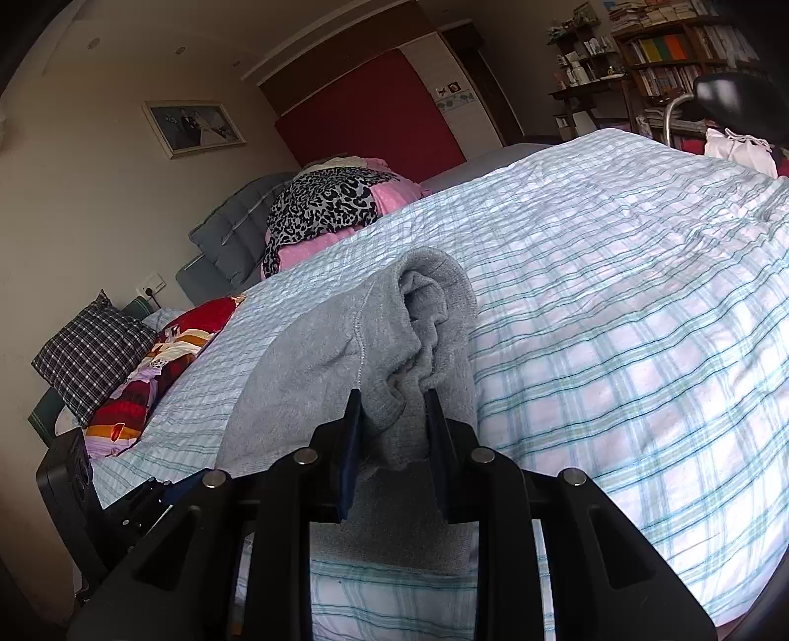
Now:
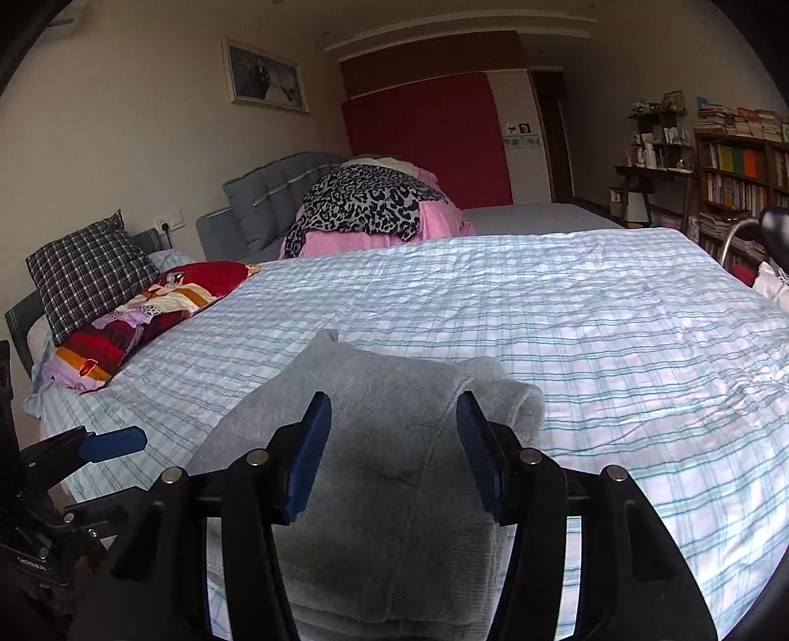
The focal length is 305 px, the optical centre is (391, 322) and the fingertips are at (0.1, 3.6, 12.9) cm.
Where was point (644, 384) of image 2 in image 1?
[595, 261]
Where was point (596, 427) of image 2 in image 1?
[553, 309]
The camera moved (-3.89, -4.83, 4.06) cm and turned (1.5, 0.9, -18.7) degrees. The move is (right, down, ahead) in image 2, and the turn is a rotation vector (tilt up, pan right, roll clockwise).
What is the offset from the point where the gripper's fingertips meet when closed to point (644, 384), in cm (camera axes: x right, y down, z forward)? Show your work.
In image 1: (595, 261)
Lens distortion: too large to triangulate
Depth ≈ 21.7 cm
Right of the camera ≈ 25.0 cm
Down from the camera ≈ 6.2 cm
Offset = (right, down, depth) − fingertips = (25.0, 6.2, 21.7) − (0.1, 3.6, 12.9) = (24.9, 2.6, 8.8) cm
Is that point where the fingertips would close? no
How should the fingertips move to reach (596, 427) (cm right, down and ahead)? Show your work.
In image 1: (553, 309)
Lens distortion: too large to triangulate
Depth ≈ 20.2 cm
Right of the camera ≈ 17.4 cm
Down from the camera ≈ 8.9 cm
Offset = (right, down, depth) − fingertips = (17.4, 8.9, 20.2) − (0.1, 3.6, 12.9) = (17.3, 5.3, 7.3) cm
Is that point where the fingertips would close? no
